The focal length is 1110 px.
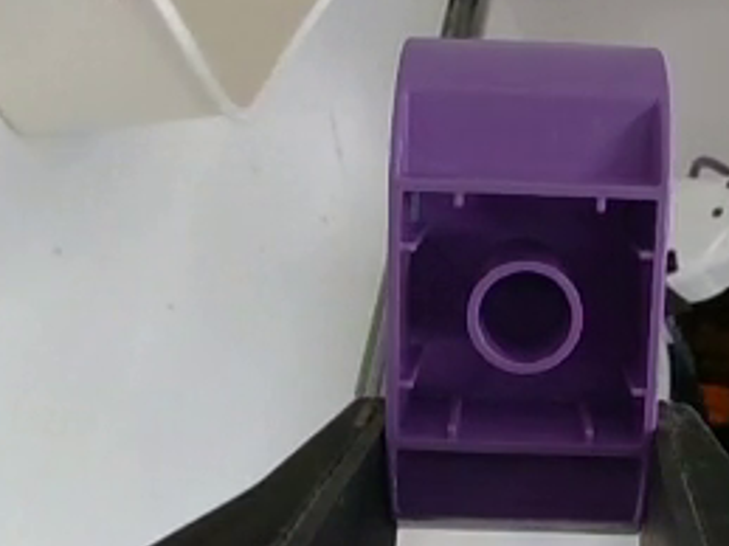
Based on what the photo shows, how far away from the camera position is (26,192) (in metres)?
0.42

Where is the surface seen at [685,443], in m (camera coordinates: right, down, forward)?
(0.036, 0.019, 0.121)

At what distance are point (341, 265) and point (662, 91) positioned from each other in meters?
0.48

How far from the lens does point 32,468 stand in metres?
0.40

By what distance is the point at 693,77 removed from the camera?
35.60 inches

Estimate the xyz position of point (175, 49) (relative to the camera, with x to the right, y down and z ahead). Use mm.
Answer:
(-58, -71, 367)

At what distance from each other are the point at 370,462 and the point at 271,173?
44.8 centimetres

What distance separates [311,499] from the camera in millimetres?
108

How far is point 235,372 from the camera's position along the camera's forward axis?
50.8 centimetres

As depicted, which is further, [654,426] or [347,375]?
[347,375]

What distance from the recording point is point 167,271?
48.1 cm

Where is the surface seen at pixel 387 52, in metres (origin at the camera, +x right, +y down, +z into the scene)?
(0.016, -0.139, 0.709)

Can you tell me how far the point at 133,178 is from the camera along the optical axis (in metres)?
0.47

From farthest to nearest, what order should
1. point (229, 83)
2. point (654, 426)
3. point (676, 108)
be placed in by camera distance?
point (676, 108), point (229, 83), point (654, 426)

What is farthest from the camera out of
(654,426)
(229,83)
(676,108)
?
(676,108)

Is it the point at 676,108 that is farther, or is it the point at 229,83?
the point at 676,108

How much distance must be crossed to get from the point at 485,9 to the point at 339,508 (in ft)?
2.60

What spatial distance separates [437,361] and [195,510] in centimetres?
34.9

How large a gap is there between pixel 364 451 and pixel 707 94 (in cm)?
86.2

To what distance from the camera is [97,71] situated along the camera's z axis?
38.9cm

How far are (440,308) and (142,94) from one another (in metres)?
0.27

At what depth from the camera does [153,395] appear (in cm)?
45.7
